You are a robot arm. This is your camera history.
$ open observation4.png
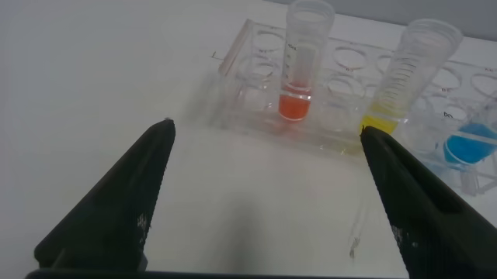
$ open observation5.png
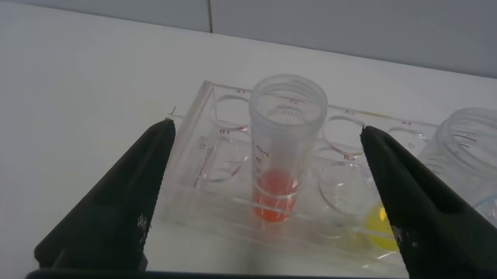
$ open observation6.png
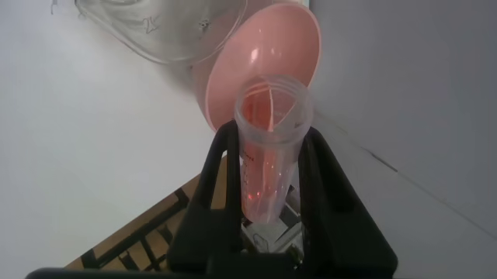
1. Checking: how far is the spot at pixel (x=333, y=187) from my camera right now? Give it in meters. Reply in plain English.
The distance from the camera to the spot at pixel (x=333, y=187) is 0.088 m.
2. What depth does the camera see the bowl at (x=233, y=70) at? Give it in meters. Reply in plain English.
The camera sees the bowl at (x=233, y=70) at a depth of 0.297 m.
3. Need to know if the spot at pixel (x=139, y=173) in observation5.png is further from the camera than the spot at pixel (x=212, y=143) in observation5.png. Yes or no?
No.
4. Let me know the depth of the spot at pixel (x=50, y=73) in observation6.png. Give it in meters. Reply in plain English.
From the lens, the spot at pixel (x=50, y=73) in observation6.png is about 0.197 m away.
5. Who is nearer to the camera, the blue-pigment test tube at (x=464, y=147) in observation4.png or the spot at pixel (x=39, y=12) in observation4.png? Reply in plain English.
Between the spot at pixel (x=39, y=12) in observation4.png and the blue-pigment test tube at (x=464, y=147) in observation4.png, the nearer to the camera turns out to be the blue-pigment test tube at (x=464, y=147) in observation4.png.
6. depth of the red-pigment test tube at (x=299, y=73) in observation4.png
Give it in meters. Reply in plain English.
The depth at the red-pigment test tube at (x=299, y=73) in observation4.png is 0.200 m.
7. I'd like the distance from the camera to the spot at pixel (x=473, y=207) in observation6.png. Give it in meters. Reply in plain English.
Measured from the camera, the spot at pixel (x=473, y=207) in observation6.png is 0.307 m away.
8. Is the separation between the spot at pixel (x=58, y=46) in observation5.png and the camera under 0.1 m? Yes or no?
No.
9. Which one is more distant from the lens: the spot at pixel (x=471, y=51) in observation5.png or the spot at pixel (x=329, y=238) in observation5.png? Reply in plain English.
From the camera's viewpoint, the farther of the spot at pixel (x=471, y=51) in observation5.png and the spot at pixel (x=329, y=238) in observation5.png is the spot at pixel (x=471, y=51) in observation5.png.
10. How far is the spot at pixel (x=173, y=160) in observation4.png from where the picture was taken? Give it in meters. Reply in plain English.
The spot at pixel (x=173, y=160) in observation4.png appears at a camera distance of 0.237 m.
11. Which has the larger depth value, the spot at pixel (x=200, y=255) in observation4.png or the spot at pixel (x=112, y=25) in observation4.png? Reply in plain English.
Given the spot at pixel (x=200, y=255) in observation4.png and the spot at pixel (x=112, y=25) in observation4.png, the farther one from the lens is the spot at pixel (x=112, y=25) in observation4.png.
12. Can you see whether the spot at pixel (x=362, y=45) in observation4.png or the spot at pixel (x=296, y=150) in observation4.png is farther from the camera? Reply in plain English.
Out of the spot at pixel (x=362, y=45) in observation4.png and the spot at pixel (x=296, y=150) in observation4.png, the one further from the camera is the spot at pixel (x=362, y=45) in observation4.png.
